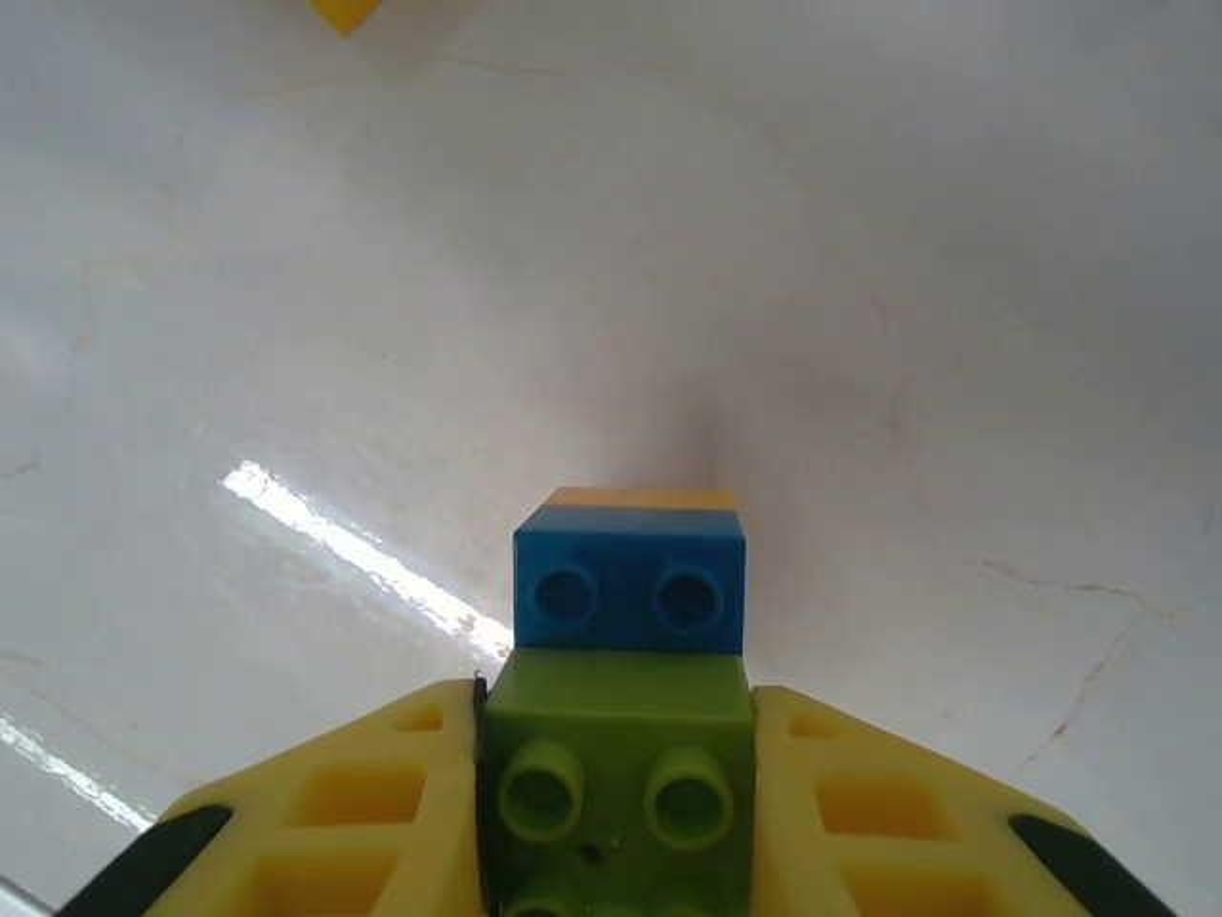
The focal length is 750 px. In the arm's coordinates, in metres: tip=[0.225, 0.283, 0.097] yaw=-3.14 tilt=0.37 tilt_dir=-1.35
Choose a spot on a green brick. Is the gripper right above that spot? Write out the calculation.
Green brick: pixel (611, 736)
Going straight down, the gripper lands at: (618, 727)
Error right in the image ≈ 0.000 m
Error up in the image ≈ 0.005 m
Image right, in the arm's axes = (cos(yaw), sin(yaw)) = (cos(-3.14), sin(-3.14)) = (-1.000, -0.002)
Image up, in the arm's axes = (-sin(yaw), cos(yaw)) = (0.002, -1.000)
Move = error right · image right + error up · image up = 0.000 · (-1.000, -0.002) + 0.005 · (0.002, -1.000) = (0.000, -0.005) m
Target = tip + move = (0.225, 0.283) + (0.000, -0.005) = (0.225, 0.278) m
Length of the move = √(0.000² + (-0.005)²) = 0.005 m
Lined up (within 0.02 m)? 0.005 < 0.02, so yes
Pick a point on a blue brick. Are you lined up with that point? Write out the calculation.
Blue brick: pixel (631, 593)
Going straight down, the gripper lands at: (618, 727)
Error right in the image ≈ 0.001 m
Error up in the image ≈ 0.016 m
Image right, in the arm's axes = (cos(yaw), sin(yaw)) = (cos(-3.14), sin(-3.14)) = (-1.000, -0.002)
Image up, in the arm's axes = (-sin(yaw), cos(yaw)) = (0.002, -1.000)
Move = error right · image right + error up · image up = 0.001 · (-1.000, -0.002) + 0.016 · (0.002, -1.000) = (-0.001, -0.016) m
Target = tip + move = (0.225, 0.283) + (-0.001, -0.016) = (0.224, 0.267) m
Length of the move = √((-0.001)² + (-0.016)²) = 0.016 m
Lined up (within 0.02 m)? 0.016 < 0.02, so yes
